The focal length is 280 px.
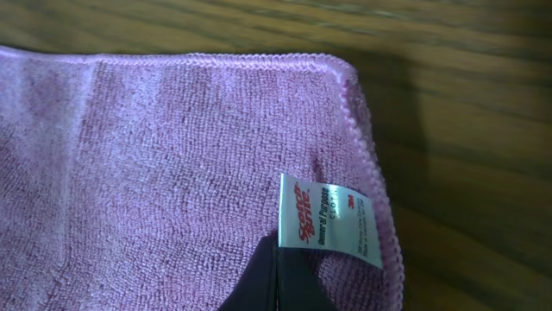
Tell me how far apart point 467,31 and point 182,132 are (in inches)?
4.14

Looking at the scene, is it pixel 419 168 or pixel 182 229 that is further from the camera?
pixel 182 229

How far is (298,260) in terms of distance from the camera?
0.241 ft

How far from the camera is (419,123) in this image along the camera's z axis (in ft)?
0.285

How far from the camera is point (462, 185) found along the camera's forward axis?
0.271ft

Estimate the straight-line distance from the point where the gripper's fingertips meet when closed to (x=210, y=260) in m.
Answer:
0.026

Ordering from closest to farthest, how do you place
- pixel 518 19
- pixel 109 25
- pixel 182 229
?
pixel 518 19 < pixel 182 229 < pixel 109 25

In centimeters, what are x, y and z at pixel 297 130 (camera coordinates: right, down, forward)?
(0.9, -0.8, 10.0)

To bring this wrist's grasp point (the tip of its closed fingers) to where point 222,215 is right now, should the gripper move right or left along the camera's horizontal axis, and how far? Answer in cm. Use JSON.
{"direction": "left", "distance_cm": 1.9}

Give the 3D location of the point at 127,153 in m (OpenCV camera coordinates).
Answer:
(-0.065, 0.000, 0.123)

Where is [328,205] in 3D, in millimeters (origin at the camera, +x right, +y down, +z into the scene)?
(18, 17, 91)

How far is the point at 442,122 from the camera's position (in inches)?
3.34

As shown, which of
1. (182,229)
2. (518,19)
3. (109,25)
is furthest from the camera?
(109,25)

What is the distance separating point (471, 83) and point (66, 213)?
0.170 metres

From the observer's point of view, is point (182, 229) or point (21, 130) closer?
point (182, 229)

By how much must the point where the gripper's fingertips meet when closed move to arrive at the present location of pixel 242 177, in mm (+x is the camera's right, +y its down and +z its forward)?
(-11, -26, 9)

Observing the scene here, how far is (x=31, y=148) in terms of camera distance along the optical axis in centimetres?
14.4

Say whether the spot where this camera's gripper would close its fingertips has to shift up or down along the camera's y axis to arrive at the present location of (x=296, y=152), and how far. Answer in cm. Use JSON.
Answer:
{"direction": "up", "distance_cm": 3.5}

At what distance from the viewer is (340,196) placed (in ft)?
0.297

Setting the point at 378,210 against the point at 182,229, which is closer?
the point at 378,210

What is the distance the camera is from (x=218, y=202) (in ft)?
0.344

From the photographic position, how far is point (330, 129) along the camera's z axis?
3.76 inches

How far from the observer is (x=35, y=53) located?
0.148 metres

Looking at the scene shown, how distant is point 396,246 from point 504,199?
0.108 ft

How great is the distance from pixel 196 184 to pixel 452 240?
8.9 centimetres

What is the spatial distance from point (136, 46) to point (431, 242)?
0.139 meters
